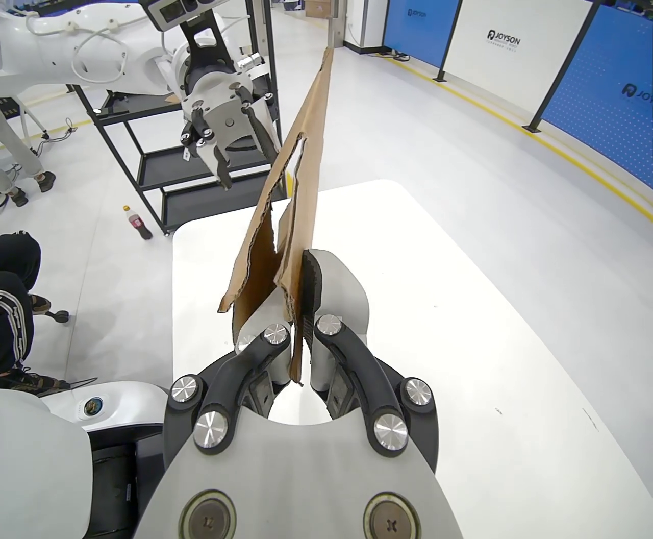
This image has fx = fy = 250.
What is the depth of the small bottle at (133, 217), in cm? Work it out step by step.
Physical size ≈ 23.0 cm
Edges: (125, 206), (149, 239)
Size in pixels = √((149 − 125)² + (239 − 206)²) = 41 px
Distance = focal length × physical size / size in pixels = 250 × 23.0 / 41 = 140.2 cm
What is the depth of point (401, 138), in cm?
211.0
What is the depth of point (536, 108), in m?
2.10
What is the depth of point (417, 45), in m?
3.00
